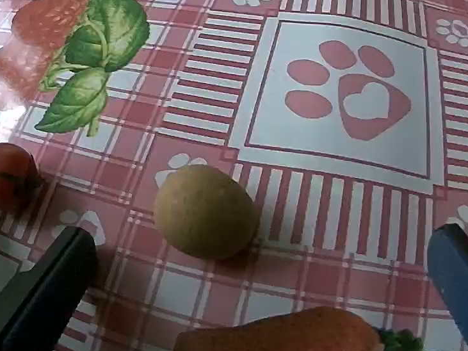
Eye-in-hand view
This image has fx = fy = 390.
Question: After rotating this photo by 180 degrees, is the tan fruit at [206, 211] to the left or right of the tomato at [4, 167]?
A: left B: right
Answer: A

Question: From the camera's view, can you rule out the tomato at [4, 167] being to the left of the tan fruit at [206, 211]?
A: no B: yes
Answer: A

